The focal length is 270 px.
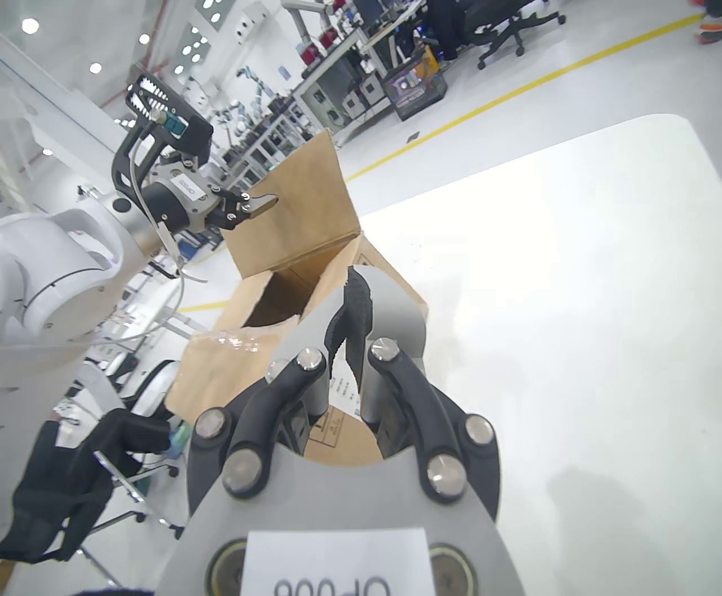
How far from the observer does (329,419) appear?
22.5cm

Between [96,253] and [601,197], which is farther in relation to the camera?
[601,197]

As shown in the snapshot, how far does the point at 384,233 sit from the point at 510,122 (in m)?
1.548

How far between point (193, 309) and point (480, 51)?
14.395ft

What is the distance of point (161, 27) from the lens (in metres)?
4.614

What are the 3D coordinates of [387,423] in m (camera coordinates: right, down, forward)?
(0.011, 0.043, 0.086)

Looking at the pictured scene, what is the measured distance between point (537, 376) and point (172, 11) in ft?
24.896

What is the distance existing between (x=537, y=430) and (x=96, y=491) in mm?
1874

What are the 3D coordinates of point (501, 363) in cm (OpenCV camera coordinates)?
(15.7, 8.1, 28.2)

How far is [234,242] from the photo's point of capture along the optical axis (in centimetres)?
48.0

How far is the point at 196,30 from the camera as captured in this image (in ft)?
15.904

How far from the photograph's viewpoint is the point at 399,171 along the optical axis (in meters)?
2.106

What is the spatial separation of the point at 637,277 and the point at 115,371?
4.652 meters

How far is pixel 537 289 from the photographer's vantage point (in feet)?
0.983

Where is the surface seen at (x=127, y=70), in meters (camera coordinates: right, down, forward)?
(-4.415, -4.240, 4.796)

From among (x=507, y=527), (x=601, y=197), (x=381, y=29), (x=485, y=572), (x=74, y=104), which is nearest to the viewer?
(x=485, y=572)

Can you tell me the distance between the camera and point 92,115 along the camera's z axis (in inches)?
169.19

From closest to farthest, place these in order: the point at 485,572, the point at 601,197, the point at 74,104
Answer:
the point at 485,572
the point at 601,197
the point at 74,104

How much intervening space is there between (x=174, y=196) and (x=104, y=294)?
12.0 centimetres

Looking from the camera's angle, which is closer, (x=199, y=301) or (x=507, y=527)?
(x=507, y=527)

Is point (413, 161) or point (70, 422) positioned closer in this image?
point (413, 161)

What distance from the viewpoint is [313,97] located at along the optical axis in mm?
3233

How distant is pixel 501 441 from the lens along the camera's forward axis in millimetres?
242
